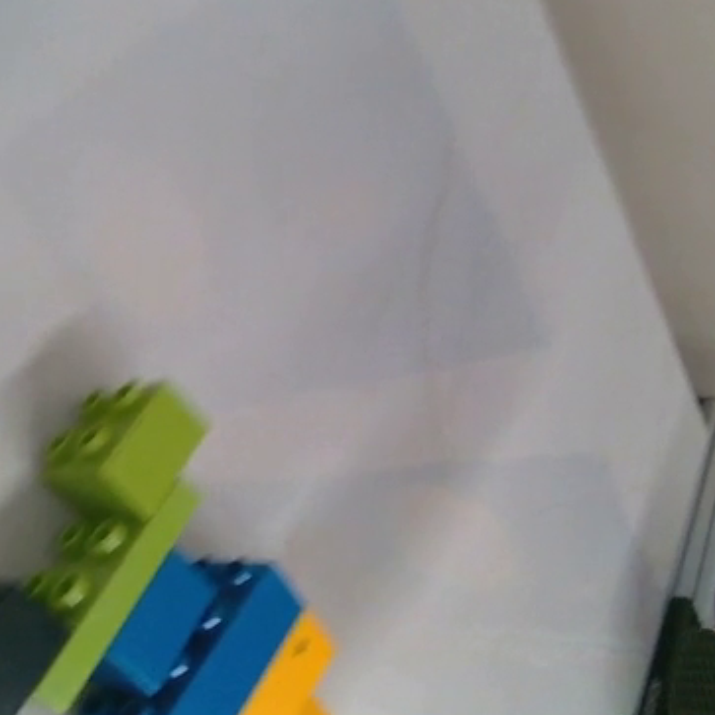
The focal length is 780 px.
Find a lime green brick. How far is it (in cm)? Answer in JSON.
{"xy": [119, 461], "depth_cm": 19.2}
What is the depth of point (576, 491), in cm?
43.9
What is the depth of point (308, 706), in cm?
22.5
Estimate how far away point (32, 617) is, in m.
0.170
